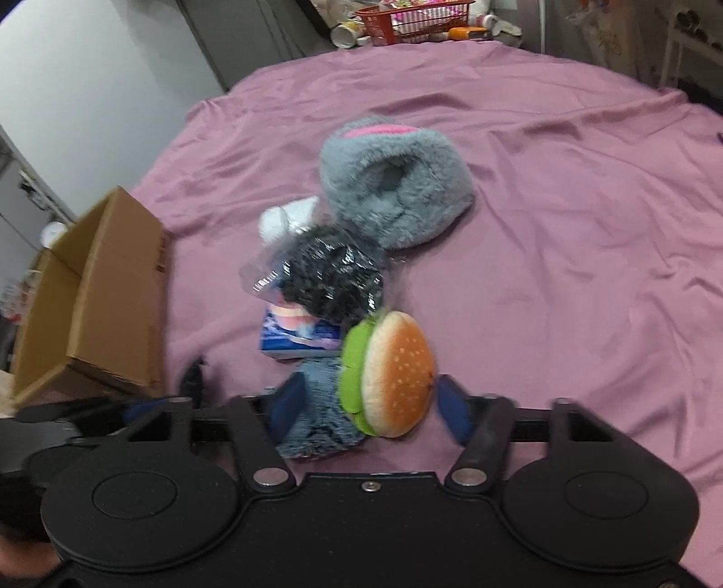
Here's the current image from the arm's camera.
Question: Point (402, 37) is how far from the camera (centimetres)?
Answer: 46.0

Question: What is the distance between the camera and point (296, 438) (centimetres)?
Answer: 16.1

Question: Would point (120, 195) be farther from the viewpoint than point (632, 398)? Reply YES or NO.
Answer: YES

